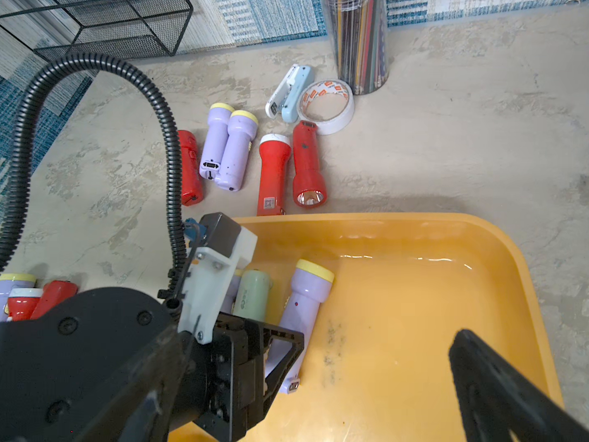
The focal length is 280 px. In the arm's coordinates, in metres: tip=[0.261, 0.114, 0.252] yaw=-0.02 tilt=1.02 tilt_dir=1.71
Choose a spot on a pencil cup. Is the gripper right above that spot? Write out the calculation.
Pencil cup: pixel (356, 18)
Where the gripper would land: (375, 364)
Error right in the picture ≈ 0.021 m (measured in the arm's xy plane; from this camera angle, the point appears left of the landing spot)
Error up in the picture ≈ 0.357 m
Picture right, in the arm's axes = (cos(yaw), sin(yaw)) = (cos(-0.02), sin(-0.02)) = (1.000, -0.020)
Picture up, in the arm's axes = (-sin(yaw), cos(yaw)) = (0.020, 1.000)
Move = error right · picture right + error up · picture up = 0.021 · (1.000, -0.020) + 0.357 · (0.020, 1.000) = (0.028, 0.357) m
Target = tip + move = (0.261, 0.114) + (0.028, 0.357) = (0.289, 0.471) m
Distance to move = √(0.028² + 0.357²) = 0.358 m
Lined up (within 0.02 m)? 0.358 ≥ 0.02, so no
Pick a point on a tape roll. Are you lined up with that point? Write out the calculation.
Tape roll: pixel (326, 106)
Where the gripper would land: (375, 364)
Error right in the picture ≈ -0.046 m
Error up in the picture ≈ 0.349 m
Picture right, in the arm's axes = (cos(yaw), sin(yaw)) = (cos(-0.02), sin(-0.02)) = (1.000, -0.020)
Picture up, in the arm's axes = (-sin(yaw), cos(yaw)) = (0.020, 1.000)
Move = error right · picture right + error up · picture up = -0.046 · (1.000, -0.020) + 0.349 · (0.020, 1.000) = (-0.039, 0.350) m
Target = tip + move = (0.261, 0.114) + (-0.039, 0.350) = (0.222, 0.464) m
Distance to move = √((-0.039)² + 0.350²) = 0.352 m
Lined up (within 0.02 m)? 0.352 ≥ 0.02, so no
